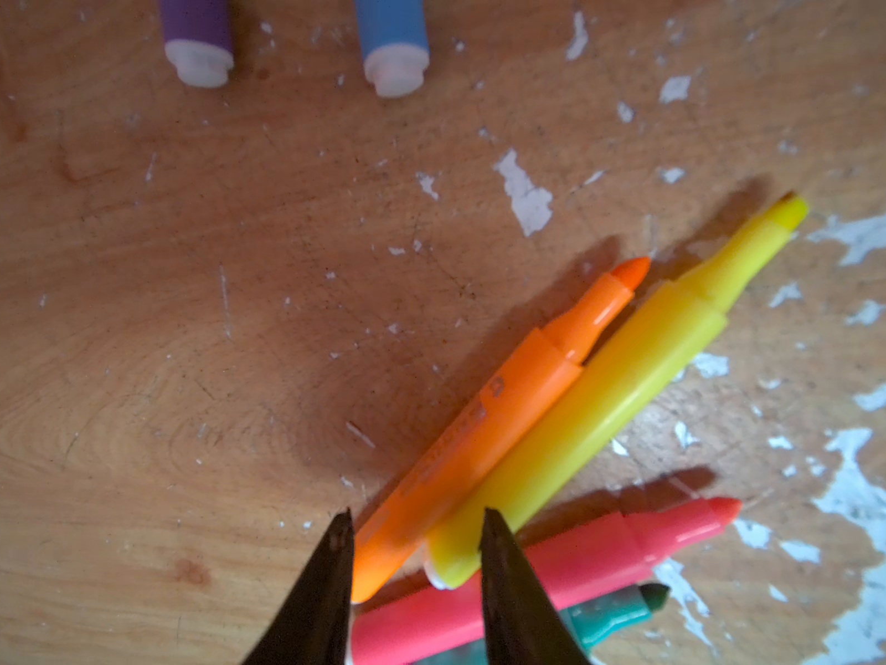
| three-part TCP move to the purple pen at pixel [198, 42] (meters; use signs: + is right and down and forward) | (-0.05, -0.10, 0.05) |
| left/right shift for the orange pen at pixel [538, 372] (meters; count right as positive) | 0.03 |
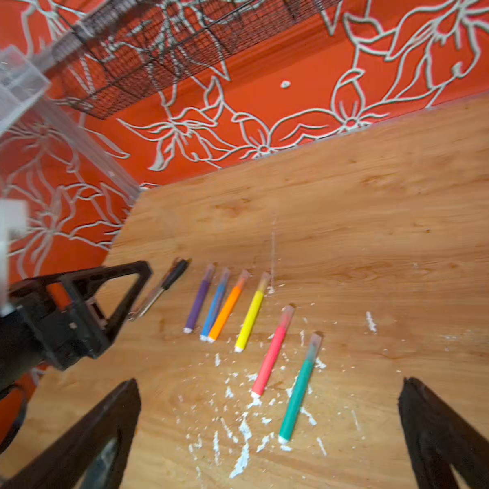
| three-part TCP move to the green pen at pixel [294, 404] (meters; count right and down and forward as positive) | (0.03, 0.27, 0.17) |
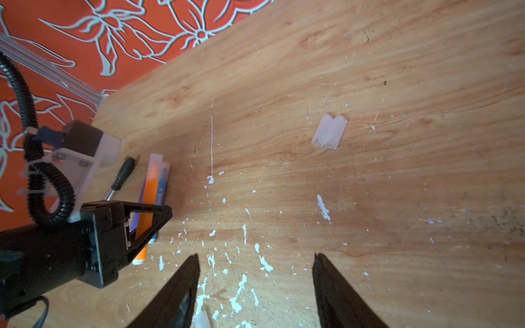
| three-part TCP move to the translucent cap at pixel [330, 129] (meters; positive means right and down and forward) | (0.09, -0.02, 0.15) |
